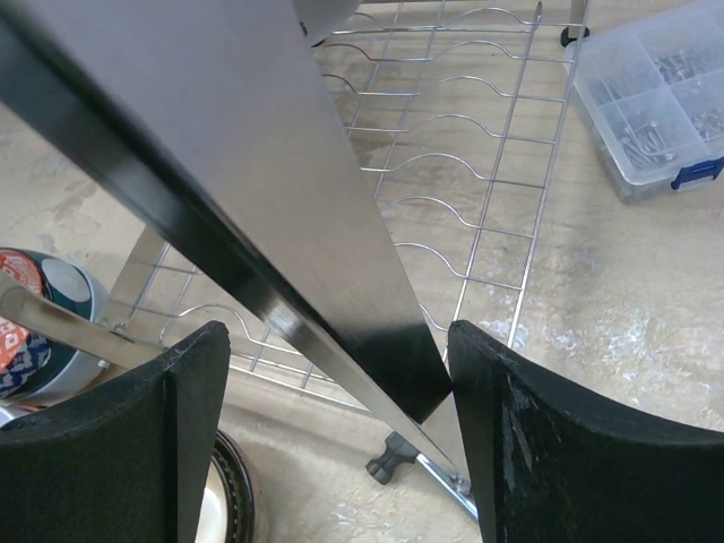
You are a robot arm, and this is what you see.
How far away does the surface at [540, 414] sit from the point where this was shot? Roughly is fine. 82 mm
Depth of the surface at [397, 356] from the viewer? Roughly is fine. 121 mm
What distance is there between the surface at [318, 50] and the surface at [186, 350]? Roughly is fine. 487 mm
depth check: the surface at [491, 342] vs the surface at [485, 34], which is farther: The surface at [485, 34]
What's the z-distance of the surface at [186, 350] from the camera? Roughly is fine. 115 mm
